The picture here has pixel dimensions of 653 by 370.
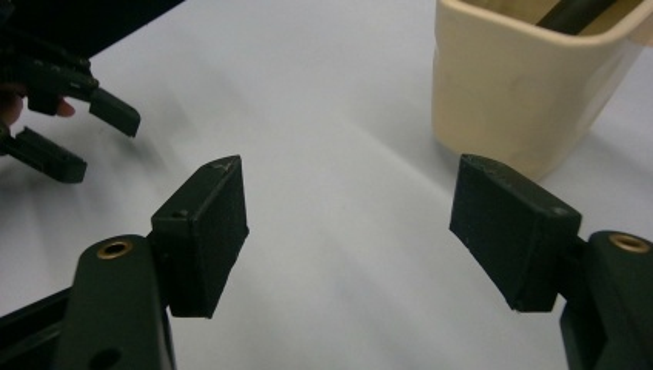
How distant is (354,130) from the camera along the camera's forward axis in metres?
0.268

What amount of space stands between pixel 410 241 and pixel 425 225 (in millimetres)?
15

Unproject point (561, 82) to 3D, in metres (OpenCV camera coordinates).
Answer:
(0.099, -0.043, 0.139)

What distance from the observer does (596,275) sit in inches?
2.50

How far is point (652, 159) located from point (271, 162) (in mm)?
252

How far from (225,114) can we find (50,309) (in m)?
0.266

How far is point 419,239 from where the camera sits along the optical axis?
20.9 cm

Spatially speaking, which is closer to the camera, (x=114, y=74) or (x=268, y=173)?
(x=268, y=173)

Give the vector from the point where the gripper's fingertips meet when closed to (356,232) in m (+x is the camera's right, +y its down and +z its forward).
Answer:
(0.012, 0.022, 0.109)

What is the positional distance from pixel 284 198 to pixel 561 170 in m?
0.186

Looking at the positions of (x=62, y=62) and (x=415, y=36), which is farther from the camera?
(x=415, y=36)

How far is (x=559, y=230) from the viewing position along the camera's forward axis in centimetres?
7.2

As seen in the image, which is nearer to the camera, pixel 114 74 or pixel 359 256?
pixel 359 256

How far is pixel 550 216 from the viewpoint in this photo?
0.232 ft

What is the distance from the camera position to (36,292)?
25.3 cm

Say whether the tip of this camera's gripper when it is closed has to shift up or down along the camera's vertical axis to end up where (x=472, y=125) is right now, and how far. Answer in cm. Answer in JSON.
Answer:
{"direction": "up", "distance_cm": 4.3}

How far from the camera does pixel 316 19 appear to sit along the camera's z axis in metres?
0.363

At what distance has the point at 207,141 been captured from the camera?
29.8 cm

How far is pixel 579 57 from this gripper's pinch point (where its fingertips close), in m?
0.107

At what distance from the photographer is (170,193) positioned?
0.901 ft

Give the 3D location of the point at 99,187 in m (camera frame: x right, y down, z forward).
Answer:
(-0.202, 0.001, 0.297)

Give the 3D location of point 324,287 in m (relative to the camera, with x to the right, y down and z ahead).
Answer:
(-0.001, 0.063, 0.206)

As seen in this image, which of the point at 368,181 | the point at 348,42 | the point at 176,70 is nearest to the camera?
the point at 368,181

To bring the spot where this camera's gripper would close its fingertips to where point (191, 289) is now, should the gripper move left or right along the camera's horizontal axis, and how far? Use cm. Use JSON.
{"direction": "left", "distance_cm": 3.9}

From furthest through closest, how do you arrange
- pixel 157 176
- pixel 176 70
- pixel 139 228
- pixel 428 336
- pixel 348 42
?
1. pixel 176 70
2. pixel 348 42
3. pixel 157 176
4. pixel 139 228
5. pixel 428 336

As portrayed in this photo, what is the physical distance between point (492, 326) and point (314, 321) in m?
0.097

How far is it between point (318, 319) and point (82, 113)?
0.353m
